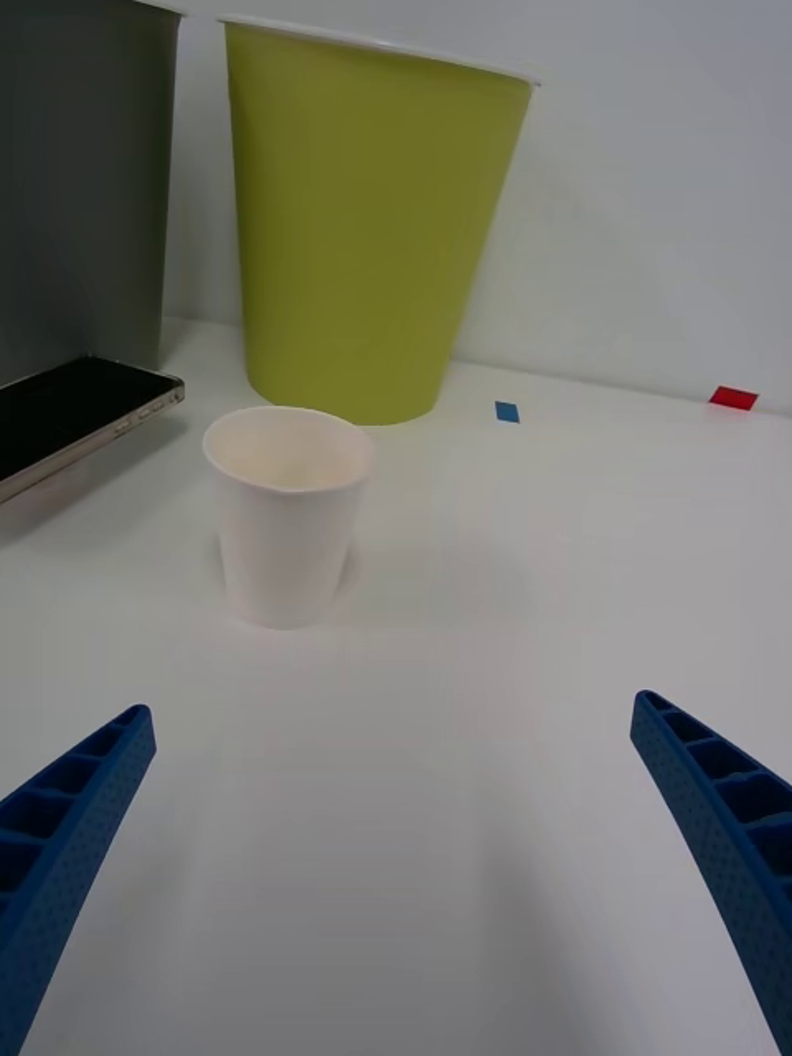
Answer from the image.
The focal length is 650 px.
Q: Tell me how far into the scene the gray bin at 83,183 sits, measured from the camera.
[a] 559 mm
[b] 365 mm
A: [b]
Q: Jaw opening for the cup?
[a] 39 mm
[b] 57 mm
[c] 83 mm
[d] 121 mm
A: [b]
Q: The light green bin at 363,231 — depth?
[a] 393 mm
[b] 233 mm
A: [a]
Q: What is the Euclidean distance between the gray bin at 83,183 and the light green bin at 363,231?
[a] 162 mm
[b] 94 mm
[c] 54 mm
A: [a]
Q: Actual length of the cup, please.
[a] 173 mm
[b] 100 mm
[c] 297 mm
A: [b]
